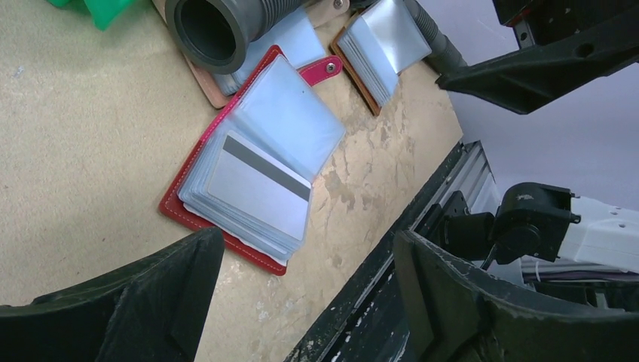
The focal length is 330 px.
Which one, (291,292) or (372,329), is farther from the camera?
(372,329)

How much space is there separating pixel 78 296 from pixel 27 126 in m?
0.144

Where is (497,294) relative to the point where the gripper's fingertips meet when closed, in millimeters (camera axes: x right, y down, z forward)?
(48, 2, -73)

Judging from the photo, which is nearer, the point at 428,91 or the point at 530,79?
the point at 530,79

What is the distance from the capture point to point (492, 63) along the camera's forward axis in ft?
0.700

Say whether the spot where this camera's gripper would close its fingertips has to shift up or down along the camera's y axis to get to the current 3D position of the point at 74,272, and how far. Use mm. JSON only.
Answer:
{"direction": "down", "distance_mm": 22}

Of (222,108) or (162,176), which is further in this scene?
(222,108)

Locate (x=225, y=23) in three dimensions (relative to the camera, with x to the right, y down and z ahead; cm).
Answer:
(-6.6, -10.7, 21.7)

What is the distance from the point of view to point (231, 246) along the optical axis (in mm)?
224

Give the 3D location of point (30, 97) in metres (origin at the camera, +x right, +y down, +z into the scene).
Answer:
(-0.153, -0.044, 0.168)

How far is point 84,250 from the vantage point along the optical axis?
17.1 centimetres

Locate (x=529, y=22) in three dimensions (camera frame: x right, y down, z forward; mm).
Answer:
(161, -126, 252)

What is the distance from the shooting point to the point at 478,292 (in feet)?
0.251

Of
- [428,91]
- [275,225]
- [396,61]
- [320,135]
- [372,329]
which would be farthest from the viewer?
[428,91]

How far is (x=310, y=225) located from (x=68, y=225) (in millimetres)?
174

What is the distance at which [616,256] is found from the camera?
0.332m

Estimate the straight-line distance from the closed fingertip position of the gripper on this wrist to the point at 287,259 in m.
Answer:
0.112

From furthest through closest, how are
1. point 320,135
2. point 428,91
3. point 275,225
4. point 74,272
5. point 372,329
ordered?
point 428,91
point 372,329
point 320,135
point 275,225
point 74,272

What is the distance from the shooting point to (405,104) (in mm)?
475

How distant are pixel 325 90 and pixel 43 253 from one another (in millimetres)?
270

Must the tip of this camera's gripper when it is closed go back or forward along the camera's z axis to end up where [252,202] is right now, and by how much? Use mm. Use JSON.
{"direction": "forward", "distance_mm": 81}

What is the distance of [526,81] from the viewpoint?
0.721ft

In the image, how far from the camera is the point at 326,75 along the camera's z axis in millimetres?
320

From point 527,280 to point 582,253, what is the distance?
40.3cm

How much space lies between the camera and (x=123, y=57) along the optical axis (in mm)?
206

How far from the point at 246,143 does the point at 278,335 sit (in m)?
0.146

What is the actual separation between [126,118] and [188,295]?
0.461ft
